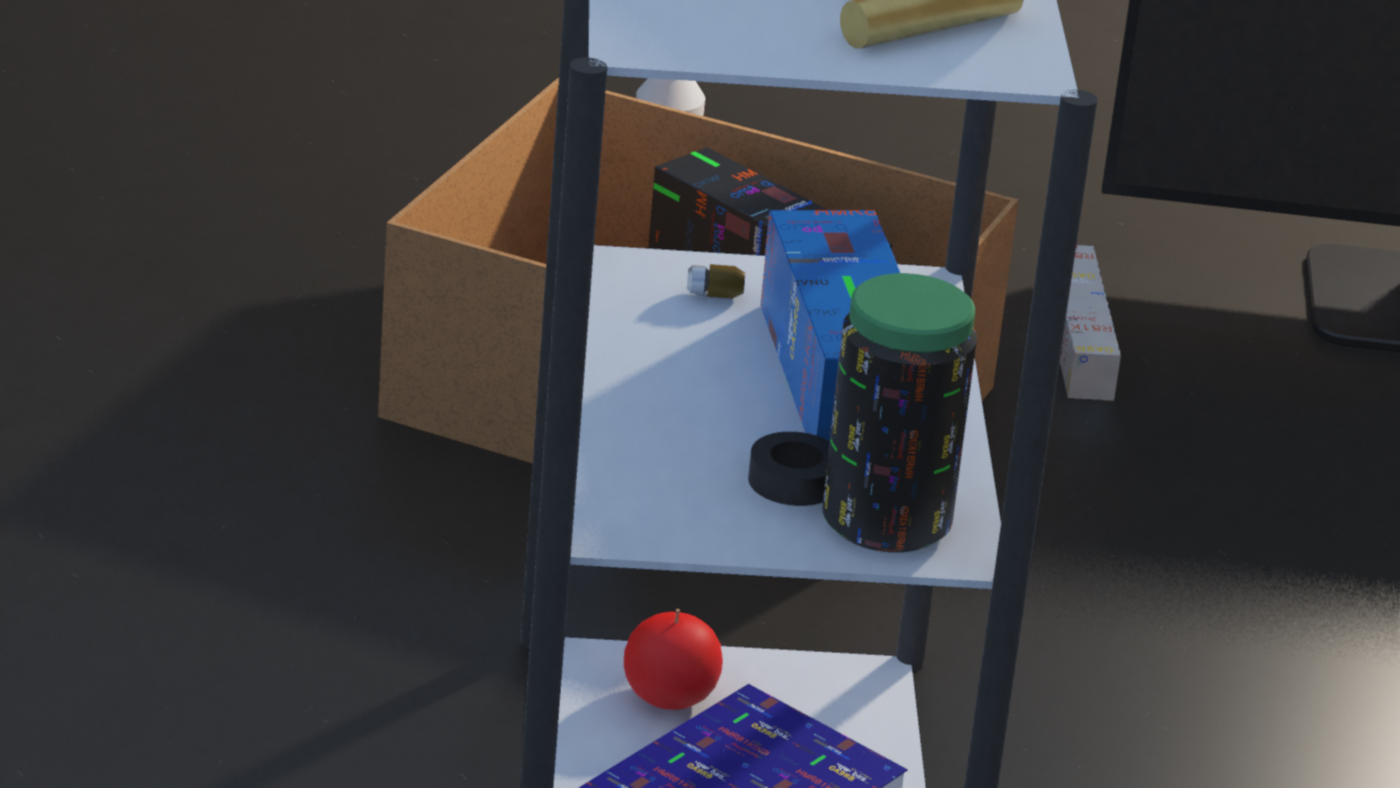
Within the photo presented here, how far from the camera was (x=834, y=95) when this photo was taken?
3574mm

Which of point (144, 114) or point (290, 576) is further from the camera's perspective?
point (144, 114)

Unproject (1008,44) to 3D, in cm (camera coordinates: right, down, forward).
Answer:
(17.2, -19.5, 216.7)

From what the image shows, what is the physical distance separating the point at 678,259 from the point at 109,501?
535 millimetres

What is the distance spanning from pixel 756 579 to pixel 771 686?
14.6 cm

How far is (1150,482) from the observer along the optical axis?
3013 mm

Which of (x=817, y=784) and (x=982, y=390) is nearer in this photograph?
(x=817, y=784)

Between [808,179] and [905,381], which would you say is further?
[808,179]

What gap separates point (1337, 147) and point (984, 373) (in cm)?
38.6

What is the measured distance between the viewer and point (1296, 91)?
3208 mm

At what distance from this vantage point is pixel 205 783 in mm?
2575

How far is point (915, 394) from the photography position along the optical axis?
7.311 ft

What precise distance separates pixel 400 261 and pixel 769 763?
557 mm

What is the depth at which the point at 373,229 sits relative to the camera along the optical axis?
327.3cm

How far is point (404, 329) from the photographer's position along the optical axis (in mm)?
2958

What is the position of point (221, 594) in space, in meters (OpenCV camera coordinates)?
(-0.342, 0.143, 2.773)

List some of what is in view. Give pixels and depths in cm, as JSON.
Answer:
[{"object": "plug", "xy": [716, 281], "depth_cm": 253.1}]

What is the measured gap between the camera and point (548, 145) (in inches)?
124.86
